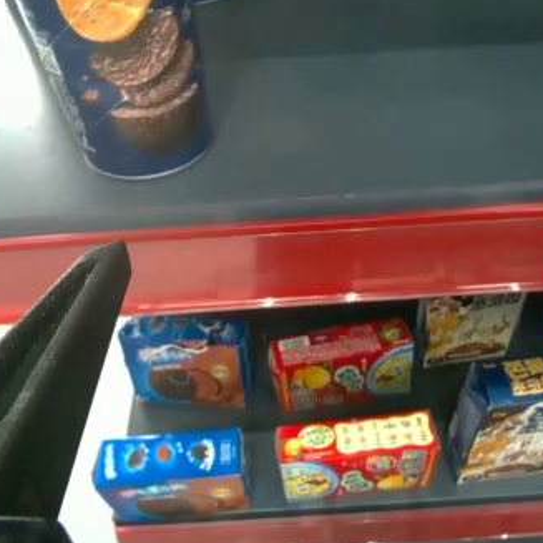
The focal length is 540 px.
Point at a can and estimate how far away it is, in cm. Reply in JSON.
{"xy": [115, 37], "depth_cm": 20.1}
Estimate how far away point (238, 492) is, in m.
0.501
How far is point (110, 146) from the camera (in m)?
0.235
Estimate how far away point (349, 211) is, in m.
0.235
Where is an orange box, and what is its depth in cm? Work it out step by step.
Position in the image: (369, 454)
Edges: (281, 464), (439, 446)
Span in the image = √((439 − 281)² + (464 − 446)²) = 159 px
Actual span ≈ 14.6 cm
Distance = focal length × actual span / span in the image = 540 × 14.6 / 159 = 49.6 cm
